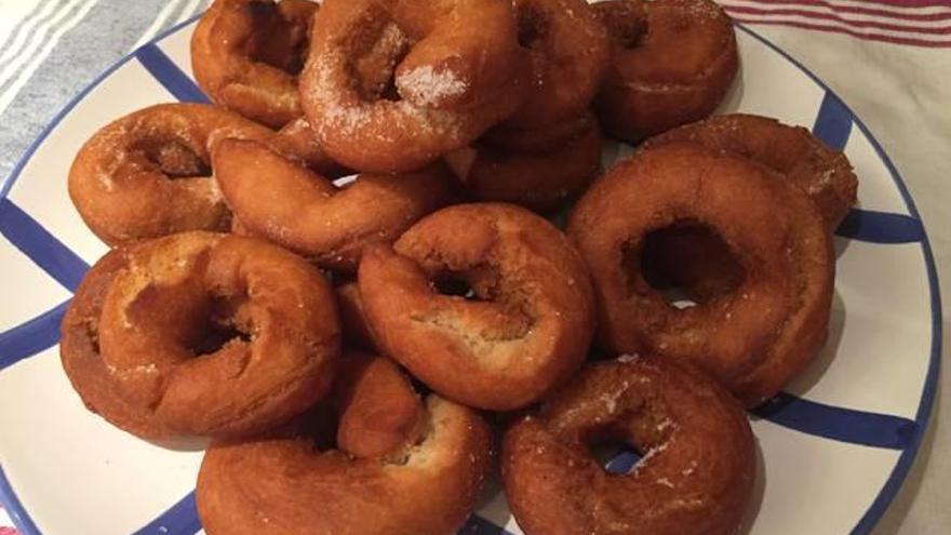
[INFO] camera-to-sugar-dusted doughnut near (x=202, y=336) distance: 47.9 cm.
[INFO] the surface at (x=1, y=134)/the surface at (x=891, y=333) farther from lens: The surface at (x=1, y=134).
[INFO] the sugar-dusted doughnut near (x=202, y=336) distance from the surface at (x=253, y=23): 11.9 cm.
